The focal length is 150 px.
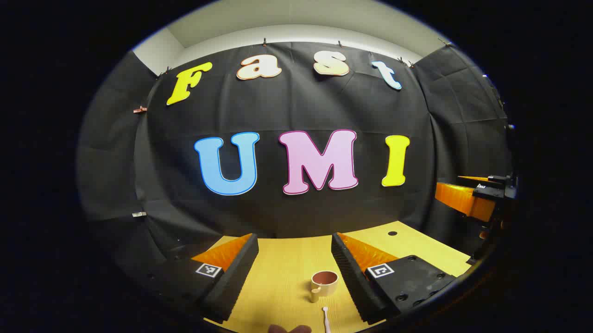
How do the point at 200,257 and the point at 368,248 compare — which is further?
the point at 368,248

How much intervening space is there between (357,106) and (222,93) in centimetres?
65.8

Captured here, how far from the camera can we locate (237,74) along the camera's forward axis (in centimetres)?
55.6

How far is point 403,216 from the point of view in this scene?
693 mm

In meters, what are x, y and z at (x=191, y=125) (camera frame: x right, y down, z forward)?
(-0.522, -0.254, 0.577)

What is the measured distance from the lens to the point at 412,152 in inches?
25.03

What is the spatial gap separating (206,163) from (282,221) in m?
0.485

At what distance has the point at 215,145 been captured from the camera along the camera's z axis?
602 millimetres

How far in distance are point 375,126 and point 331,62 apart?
44.6 centimetres

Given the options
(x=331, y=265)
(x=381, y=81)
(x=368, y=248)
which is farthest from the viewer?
(x=381, y=81)

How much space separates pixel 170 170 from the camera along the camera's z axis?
0.586 metres

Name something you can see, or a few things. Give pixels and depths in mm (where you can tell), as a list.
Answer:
- cup (324, 282)
- toothbrush (326, 320)
- desk (287, 273): 433 mm

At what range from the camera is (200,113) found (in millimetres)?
574

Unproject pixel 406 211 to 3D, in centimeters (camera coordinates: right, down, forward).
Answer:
(67.9, 28.8, 68.9)

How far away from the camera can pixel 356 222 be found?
0.689 metres

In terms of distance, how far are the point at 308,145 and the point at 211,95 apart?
22.12 inches

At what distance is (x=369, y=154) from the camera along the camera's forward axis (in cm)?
63.8

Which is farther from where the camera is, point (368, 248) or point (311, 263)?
point (311, 263)
